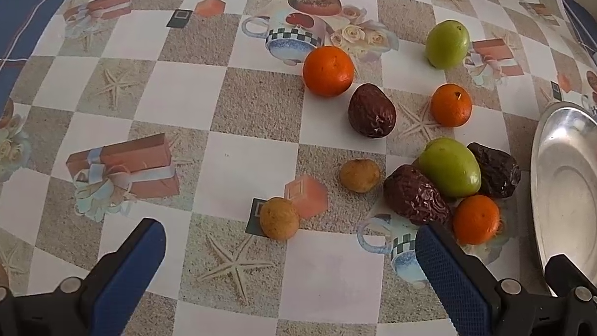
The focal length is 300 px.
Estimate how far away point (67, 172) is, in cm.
19.6
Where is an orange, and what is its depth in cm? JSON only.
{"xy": [327, 69], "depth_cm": 21.4}
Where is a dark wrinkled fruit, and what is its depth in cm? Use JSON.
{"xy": [499, 168], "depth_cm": 18.9}
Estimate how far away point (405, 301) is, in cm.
17.2
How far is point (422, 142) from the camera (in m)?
0.226
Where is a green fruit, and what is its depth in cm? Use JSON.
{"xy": [447, 47], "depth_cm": 22.7}
